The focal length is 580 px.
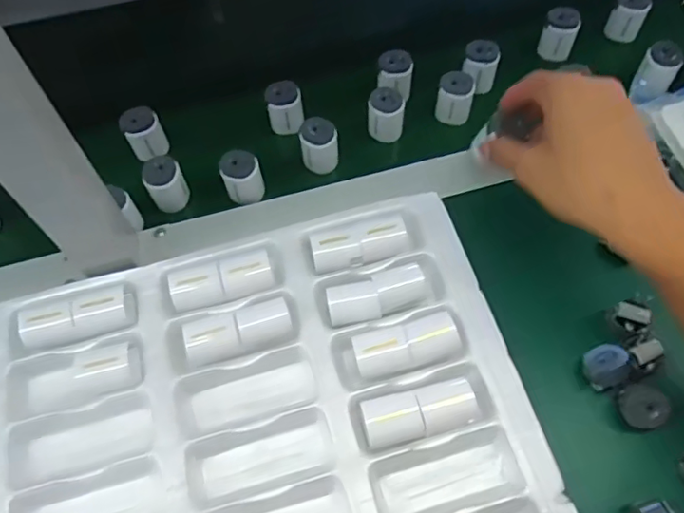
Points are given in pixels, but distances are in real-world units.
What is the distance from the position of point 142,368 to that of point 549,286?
0.308 meters

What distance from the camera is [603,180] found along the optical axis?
1.118 feet

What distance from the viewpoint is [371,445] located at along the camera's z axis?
36.4 cm

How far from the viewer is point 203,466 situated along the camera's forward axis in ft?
1.223

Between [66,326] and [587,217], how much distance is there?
1.146 feet

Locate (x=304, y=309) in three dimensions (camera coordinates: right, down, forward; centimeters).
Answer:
(-2.7, 3.7, 41.1)

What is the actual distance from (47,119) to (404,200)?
0.827ft

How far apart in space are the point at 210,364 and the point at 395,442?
0.134 metres

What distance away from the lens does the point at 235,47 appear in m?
1.022

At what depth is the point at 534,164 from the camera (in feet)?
1.233

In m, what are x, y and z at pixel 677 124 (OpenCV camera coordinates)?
(0.266, -0.104, 0.460)

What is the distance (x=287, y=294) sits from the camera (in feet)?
1.362

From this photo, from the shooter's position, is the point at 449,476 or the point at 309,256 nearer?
the point at 449,476

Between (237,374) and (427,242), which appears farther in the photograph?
(427,242)

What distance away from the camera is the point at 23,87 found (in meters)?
0.311

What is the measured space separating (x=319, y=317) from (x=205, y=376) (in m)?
0.087

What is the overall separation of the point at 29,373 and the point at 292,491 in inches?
7.99

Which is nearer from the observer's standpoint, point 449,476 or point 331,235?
point 449,476

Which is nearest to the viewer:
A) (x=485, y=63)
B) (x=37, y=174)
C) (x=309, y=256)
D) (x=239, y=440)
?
(x=37, y=174)

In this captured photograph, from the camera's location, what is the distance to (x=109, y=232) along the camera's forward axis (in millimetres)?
409

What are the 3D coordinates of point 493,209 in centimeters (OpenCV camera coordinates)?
(12.0, -3.7, 46.1)

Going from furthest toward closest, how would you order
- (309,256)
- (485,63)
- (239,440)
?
(485,63), (309,256), (239,440)

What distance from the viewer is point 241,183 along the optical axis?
0.470m
